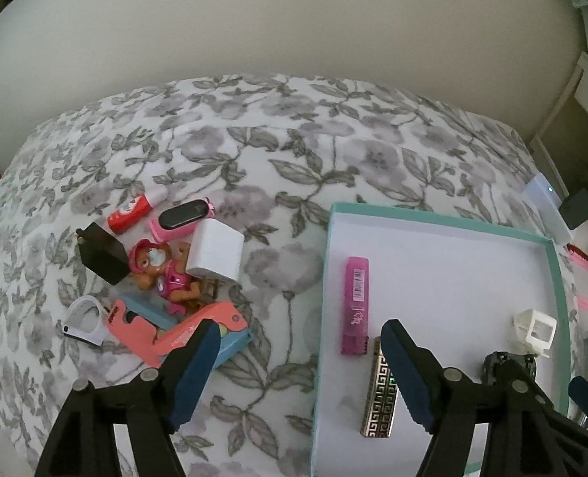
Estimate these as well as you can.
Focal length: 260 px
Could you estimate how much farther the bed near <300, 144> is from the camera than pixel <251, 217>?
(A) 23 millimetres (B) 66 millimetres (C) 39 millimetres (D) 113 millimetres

(C) 39 millimetres

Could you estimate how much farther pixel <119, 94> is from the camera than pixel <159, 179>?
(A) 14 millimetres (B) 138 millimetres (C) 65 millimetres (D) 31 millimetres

(B) 138 millimetres

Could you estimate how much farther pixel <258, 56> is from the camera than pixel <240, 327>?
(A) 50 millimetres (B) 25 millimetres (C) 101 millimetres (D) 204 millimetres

(D) 204 millimetres

